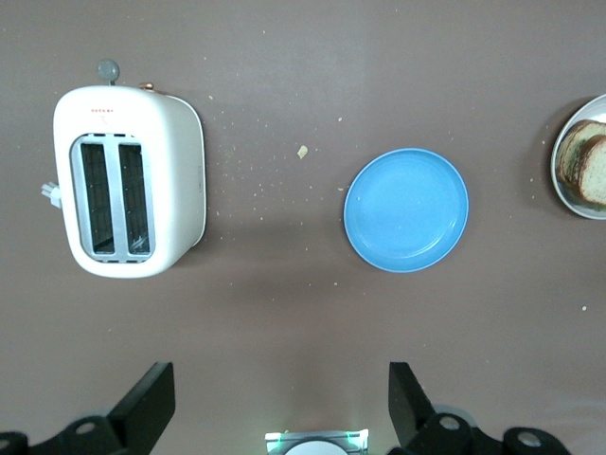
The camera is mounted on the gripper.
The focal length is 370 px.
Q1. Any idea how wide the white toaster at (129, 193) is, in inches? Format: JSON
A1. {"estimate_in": 7.2}

